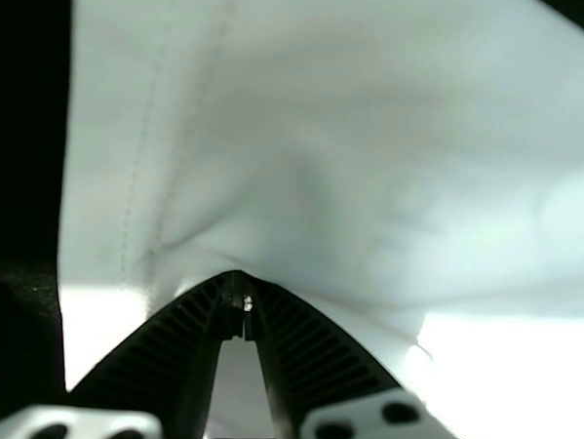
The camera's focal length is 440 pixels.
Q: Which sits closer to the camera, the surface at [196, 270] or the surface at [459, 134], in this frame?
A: surface at [459, 134]
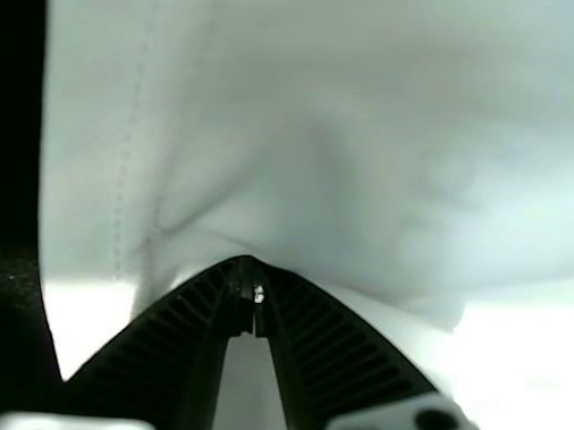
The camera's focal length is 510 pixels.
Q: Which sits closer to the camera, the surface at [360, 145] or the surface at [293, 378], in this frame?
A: surface at [293, 378]
